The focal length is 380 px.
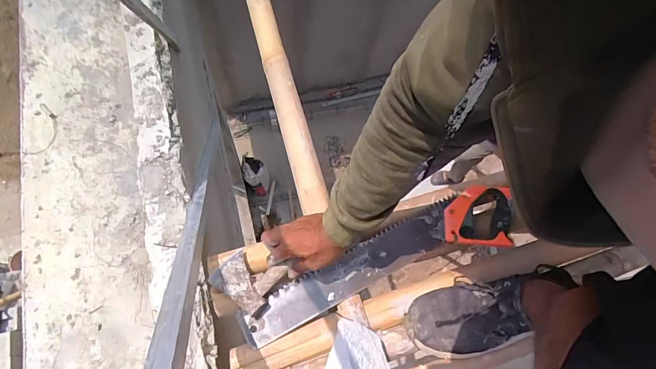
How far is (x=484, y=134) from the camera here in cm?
42.2

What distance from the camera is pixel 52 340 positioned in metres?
1.212

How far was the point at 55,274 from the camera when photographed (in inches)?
50.44

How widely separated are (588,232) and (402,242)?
360mm

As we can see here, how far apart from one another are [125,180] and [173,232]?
788 millimetres

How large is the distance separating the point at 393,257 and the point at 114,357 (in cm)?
105.6

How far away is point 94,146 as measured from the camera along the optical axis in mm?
1459

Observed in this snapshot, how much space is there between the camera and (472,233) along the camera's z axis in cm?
72.0

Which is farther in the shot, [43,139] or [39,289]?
[43,139]

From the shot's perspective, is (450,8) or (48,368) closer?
(450,8)

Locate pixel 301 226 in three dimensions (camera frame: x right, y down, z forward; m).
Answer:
(-0.043, 0.069, 0.613)

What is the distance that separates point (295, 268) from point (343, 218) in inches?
6.43

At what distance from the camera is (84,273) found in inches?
50.95

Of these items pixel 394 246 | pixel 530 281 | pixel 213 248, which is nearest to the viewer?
pixel 530 281

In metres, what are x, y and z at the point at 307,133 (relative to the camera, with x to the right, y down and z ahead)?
(-0.047, -0.113, 0.871)

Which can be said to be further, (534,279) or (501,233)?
(501,233)

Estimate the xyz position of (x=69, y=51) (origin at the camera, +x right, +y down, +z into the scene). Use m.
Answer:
(-1.123, -0.574, 1.625)

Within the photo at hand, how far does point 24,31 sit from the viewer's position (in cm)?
165.9

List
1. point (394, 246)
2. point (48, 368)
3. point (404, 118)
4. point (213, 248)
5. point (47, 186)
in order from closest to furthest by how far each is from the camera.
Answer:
point (404, 118), point (394, 246), point (48, 368), point (47, 186), point (213, 248)

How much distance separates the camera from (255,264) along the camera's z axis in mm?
692

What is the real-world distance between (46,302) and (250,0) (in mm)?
1194

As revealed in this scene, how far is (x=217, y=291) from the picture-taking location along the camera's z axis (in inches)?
25.84

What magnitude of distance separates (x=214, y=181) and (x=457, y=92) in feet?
6.665
